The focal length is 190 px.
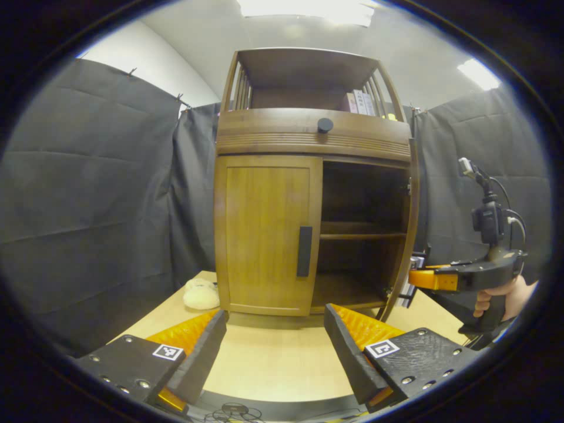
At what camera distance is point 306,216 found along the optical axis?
1.556ft

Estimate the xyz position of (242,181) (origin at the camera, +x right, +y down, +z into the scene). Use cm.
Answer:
(-9.8, -8.6, 46.4)

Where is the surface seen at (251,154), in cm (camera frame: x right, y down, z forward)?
(-7.6, -16.7, 46.2)

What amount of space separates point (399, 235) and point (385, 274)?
21.1cm

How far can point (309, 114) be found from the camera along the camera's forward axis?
443mm

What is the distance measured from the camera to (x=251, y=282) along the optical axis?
1.621ft

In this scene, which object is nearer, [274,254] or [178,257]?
[274,254]

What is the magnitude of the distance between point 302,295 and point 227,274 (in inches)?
9.07

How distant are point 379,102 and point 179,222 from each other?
1523 mm

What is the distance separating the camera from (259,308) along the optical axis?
505 mm

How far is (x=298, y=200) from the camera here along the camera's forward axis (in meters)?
0.470

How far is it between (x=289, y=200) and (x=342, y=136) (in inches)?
9.66

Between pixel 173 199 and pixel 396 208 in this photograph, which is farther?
pixel 173 199

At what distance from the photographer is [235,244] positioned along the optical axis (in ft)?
1.579

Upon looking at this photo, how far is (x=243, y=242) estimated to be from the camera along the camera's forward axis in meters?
0.481

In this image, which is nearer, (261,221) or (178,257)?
(261,221)

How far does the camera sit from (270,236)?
48.1cm
